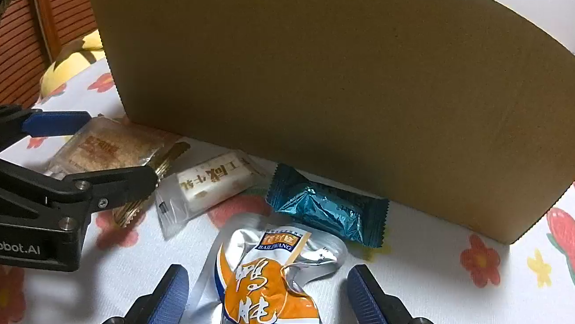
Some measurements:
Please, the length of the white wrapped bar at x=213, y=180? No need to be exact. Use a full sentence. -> The span of the white wrapped bar at x=213, y=180 along its longest direction is 58 mm.
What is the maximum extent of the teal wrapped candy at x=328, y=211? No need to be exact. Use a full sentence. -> The span of the teal wrapped candy at x=328, y=211 along its longest direction is 61 mm.
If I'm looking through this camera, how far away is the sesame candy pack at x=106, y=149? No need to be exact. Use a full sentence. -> The sesame candy pack at x=106, y=149 lies at roughly 149 mm from the camera.
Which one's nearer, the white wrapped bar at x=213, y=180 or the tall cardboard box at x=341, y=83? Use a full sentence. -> Looking at the white wrapped bar at x=213, y=180 and the tall cardboard box at x=341, y=83, what sits nearer the lens is the tall cardboard box.
